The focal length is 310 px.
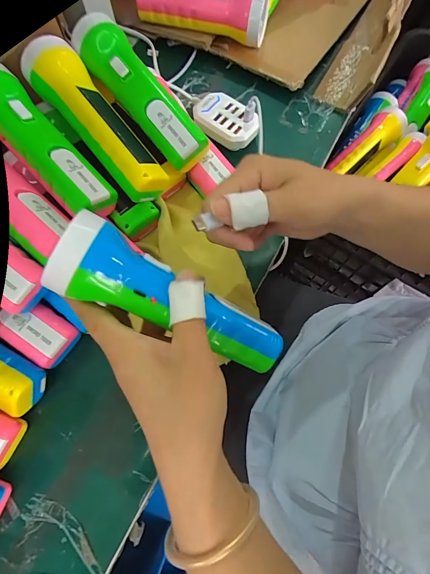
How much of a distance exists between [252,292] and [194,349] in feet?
0.465

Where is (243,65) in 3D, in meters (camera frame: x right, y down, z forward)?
(0.036, -0.283, 0.400)

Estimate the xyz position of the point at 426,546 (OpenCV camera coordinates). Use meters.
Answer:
(0.113, 0.138, 0.166)

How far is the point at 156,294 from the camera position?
193mm

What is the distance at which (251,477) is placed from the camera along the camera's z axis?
0.356 meters

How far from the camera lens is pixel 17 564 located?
23.6cm

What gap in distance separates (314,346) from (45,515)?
315mm

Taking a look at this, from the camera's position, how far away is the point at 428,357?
0.241 metres

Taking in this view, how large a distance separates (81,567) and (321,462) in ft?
0.751

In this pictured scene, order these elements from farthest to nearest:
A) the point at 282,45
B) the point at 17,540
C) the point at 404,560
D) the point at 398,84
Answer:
the point at 398,84 > the point at 282,45 > the point at 17,540 > the point at 404,560

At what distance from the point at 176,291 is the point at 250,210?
0.219ft

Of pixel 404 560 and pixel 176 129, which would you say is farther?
pixel 176 129

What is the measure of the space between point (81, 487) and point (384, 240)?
33.2 cm

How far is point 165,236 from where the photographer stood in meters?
0.302

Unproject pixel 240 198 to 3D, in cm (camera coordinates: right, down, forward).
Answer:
(1.6, -5.5, 19.3)

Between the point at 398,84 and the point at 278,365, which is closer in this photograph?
the point at 278,365

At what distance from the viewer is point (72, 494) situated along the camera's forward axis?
0.825 ft

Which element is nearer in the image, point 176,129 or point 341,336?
point 176,129

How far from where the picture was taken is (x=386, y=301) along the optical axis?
41.7 centimetres

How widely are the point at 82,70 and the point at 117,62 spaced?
0.035 m

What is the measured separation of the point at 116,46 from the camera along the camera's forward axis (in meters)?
0.297

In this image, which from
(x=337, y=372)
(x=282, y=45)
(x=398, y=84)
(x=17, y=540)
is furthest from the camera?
(x=398, y=84)

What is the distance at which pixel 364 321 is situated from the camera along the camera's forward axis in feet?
1.293
